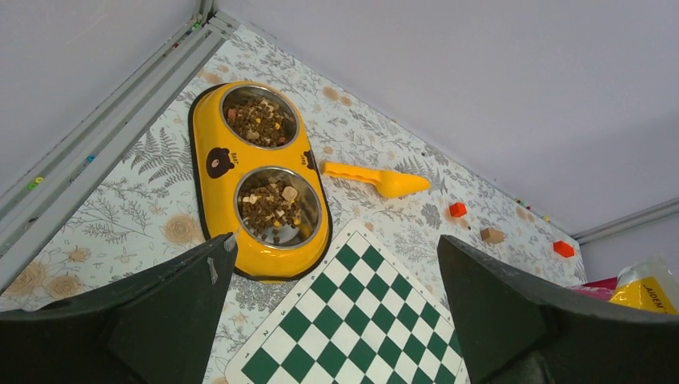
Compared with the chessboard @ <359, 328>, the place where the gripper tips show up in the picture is higher.
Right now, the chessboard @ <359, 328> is 43.8 centimetres from the gripper tips.
